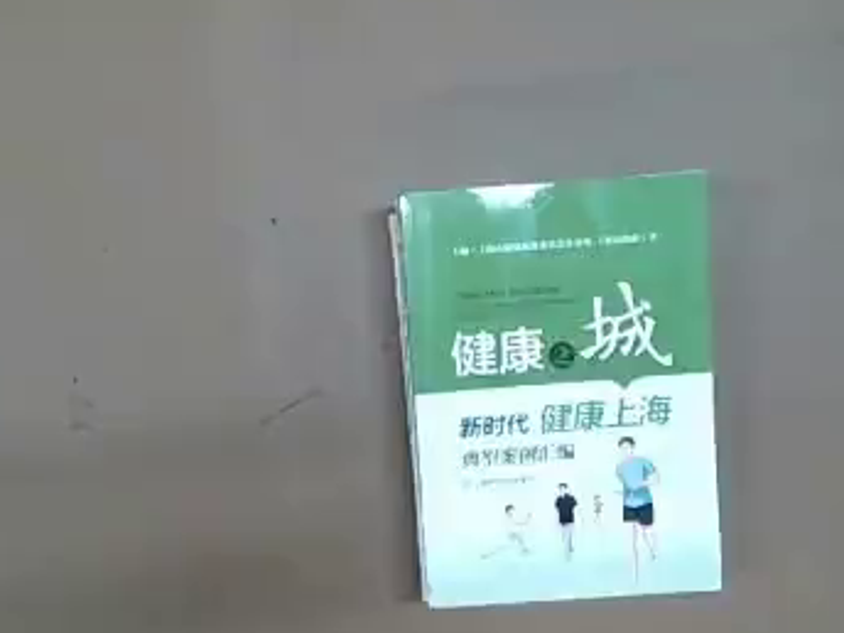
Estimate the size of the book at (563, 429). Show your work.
Physical size ≈ 23.8 cm
Opposite edges: (547, 184), (575, 598)
Size in pixels = √((575 − 547)² + (598 − 184)²) = 415 px
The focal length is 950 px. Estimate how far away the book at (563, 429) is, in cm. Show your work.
Depth = focal length × physical size ÷ size in pixels = 950 × 23.8 ÷ 415 = 54.5 cm
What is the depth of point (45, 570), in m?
0.597
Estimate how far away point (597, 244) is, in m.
0.532
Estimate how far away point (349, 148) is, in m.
0.568
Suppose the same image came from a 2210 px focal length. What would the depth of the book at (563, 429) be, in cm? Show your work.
Depth = focal length × physical size ÷ size in pixels = 2210 × 23.8 ÷ 415 = 126.7 cm
